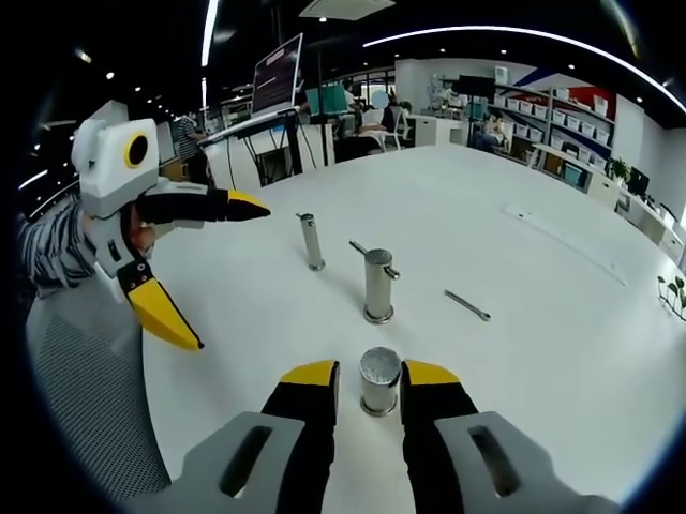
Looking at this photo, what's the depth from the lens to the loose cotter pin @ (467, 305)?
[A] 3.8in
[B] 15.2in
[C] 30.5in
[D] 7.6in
D

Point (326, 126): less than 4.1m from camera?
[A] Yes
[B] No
A

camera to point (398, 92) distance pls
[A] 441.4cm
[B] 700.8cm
A

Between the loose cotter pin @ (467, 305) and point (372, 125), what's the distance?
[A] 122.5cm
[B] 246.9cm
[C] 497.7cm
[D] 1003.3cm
B

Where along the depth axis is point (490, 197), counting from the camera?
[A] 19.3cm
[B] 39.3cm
B

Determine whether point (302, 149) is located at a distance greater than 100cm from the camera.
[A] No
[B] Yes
B

